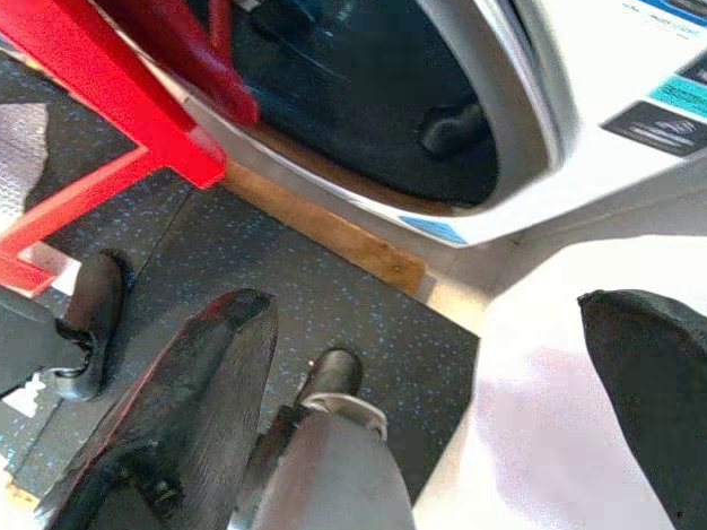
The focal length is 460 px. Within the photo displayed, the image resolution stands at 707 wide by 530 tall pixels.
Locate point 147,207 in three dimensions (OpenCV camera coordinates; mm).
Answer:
(-297, -83, 654)

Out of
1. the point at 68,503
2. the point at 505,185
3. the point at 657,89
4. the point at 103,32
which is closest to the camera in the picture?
the point at 68,503

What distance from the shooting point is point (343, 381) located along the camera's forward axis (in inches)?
23.90

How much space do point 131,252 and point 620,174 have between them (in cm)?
61.0

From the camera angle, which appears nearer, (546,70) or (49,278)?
(546,70)

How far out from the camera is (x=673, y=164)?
0.844 ft

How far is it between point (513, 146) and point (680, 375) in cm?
21.1

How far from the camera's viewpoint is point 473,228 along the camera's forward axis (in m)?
0.541

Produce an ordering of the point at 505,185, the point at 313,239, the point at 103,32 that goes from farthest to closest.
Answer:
the point at 313,239 > the point at 103,32 > the point at 505,185

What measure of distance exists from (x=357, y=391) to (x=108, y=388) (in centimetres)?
35.2

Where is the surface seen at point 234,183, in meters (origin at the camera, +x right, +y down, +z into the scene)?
(-0.189, -0.129, 0.722)

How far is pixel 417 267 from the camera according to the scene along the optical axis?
2.366 feet

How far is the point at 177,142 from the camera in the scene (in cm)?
54.8

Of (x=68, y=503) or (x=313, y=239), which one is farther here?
(x=313, y=239)

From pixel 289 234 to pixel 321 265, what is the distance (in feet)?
0.208

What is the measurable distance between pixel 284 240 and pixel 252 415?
0.576 meters

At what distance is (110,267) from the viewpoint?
2.080 ft

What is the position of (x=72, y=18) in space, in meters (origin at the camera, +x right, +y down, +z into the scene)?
(-0.224, -0.197, 0.360)

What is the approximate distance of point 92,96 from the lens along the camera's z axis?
430 millimetres

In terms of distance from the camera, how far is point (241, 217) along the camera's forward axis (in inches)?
25.81

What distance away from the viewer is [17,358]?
0.482m

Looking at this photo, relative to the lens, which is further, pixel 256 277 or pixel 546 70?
pixel 256 277

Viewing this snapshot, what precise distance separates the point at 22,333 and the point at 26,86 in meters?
0.400
